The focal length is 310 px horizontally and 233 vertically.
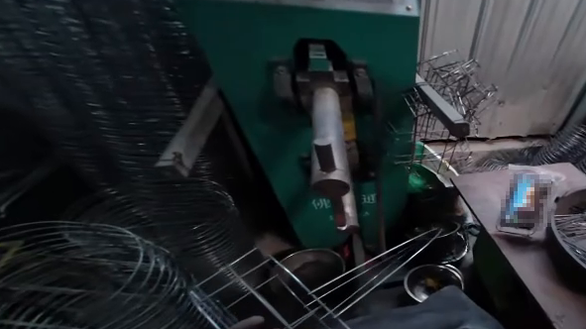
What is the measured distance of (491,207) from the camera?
66.0cm

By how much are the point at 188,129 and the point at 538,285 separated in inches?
27.67

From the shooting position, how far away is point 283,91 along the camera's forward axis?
629 mm

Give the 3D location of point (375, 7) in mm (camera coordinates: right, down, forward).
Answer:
(129, -338, 549)

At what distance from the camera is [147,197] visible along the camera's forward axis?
1.064 meters

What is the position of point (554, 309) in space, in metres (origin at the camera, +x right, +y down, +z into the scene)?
(0.430, 0.350, 0.409)

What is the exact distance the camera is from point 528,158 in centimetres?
136.2

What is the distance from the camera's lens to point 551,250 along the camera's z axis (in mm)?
513

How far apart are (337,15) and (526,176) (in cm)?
51.3

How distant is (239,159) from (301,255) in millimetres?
445

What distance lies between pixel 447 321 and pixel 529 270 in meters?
0.227

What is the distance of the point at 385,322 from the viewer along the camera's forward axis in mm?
500

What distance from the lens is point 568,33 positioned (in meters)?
1.032

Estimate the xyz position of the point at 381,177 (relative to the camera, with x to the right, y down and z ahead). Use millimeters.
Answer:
(196, 39, 780)

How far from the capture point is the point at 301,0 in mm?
573

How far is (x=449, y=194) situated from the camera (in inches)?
36.63
